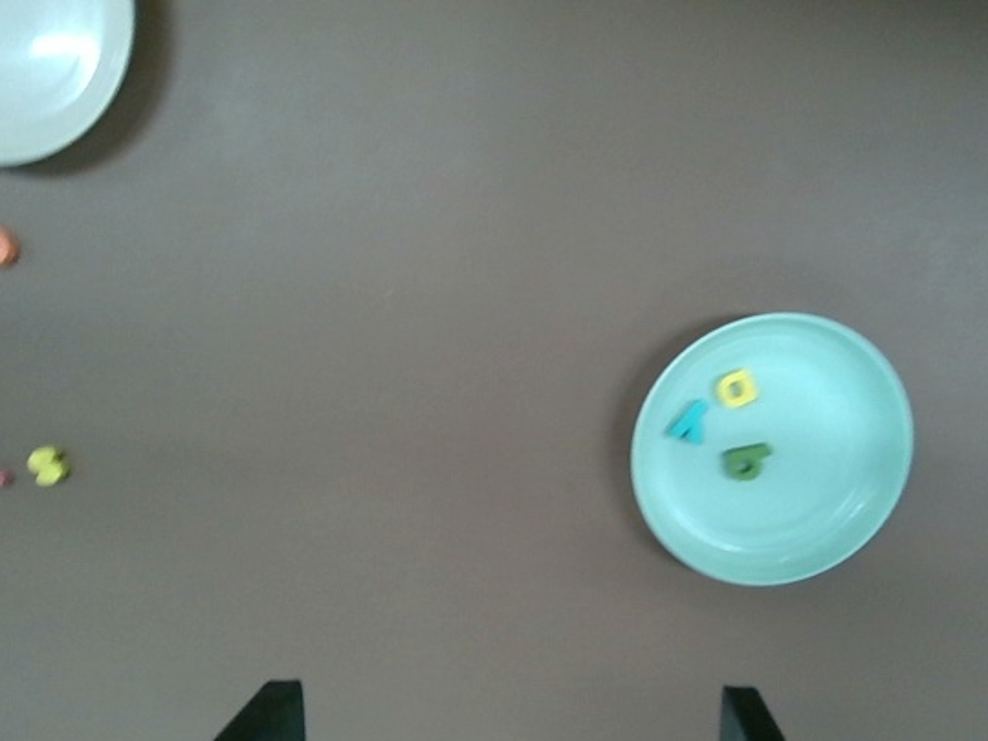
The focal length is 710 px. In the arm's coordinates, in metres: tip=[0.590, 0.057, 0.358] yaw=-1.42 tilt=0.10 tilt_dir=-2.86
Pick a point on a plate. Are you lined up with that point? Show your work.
Plate: pixel (834, 457)
Spot straight below the gripper: (539, 419)
Error right in the image ≈ 0.218 m
Error up in the image ≈ -0.029 m
Image right, in the arm's axes = (cos(yaw), sin(yaw)) = (cos(-1.42), sin(-1.42)) = (0.150, -0.989)
Image up, in the arm's axes = (-sin(yaw), cos(yaw)) = (0.989, 0.150)
Move = error right * image right + error up * image up = 0.218 * (0.150, -0.989) + (-0.029) * (0.989, 0.150) = (0.004, -0.220) m
New position = tip + move = (0.590, 0.057) + (0.004, -0.220) = (0.594, -0.163) m
Length of the move = sqrt(0.004^2 + (-0.220)^2) = 0.220 m
Lined up (within 0.02 m)? 0.220 >= 0.02, so no
